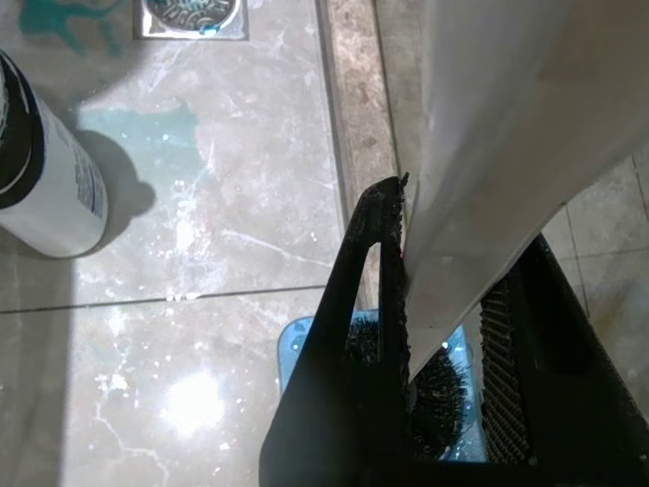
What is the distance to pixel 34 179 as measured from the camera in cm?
33.5

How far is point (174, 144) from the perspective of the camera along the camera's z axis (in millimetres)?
493

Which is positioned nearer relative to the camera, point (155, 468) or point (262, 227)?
point (155, 468)

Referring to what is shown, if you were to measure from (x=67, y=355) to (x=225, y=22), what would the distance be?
1.056 ft

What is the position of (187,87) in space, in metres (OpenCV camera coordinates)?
(-0.121, -0.139, 0.508)

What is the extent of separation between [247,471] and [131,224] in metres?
0.22

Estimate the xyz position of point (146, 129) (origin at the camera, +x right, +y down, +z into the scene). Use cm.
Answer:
(-15.1, -9.8, 49.2)

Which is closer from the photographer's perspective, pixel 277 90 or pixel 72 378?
pixel 72 378

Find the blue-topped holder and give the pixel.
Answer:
(292,340)

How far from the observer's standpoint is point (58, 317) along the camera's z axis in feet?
1.47

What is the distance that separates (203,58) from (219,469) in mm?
351

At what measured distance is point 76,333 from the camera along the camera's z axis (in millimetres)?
445

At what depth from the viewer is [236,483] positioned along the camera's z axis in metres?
0.43

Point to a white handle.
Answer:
[521, 88]

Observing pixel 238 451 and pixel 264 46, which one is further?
pixel 264 46

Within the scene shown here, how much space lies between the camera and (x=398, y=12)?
1.625 ft

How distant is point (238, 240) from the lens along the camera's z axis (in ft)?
1.57

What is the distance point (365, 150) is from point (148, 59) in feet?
0.71

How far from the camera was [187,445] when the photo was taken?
0.43 meters
